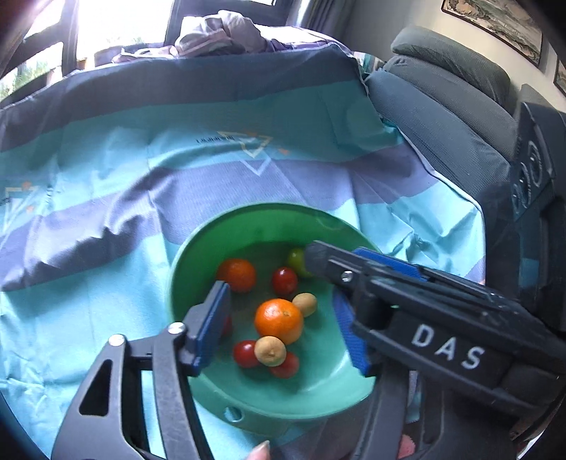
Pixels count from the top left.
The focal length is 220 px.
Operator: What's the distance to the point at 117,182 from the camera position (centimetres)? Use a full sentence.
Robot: Seen from the camera, the point at 117,182 lies at a depth of 29.4cm.
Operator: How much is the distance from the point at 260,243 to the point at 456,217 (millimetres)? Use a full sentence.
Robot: The distance from the point at 260,243 to the point at 456,217 is 459mm.
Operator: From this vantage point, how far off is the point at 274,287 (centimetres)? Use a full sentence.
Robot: The camera is separated from the point at 274,287 by 23.1cm.
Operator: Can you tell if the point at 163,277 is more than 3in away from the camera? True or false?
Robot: True.
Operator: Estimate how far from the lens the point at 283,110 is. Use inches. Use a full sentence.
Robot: Measured from the camera, the point at 283,110 is 20.5in away.
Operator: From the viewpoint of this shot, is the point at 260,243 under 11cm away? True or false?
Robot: False.
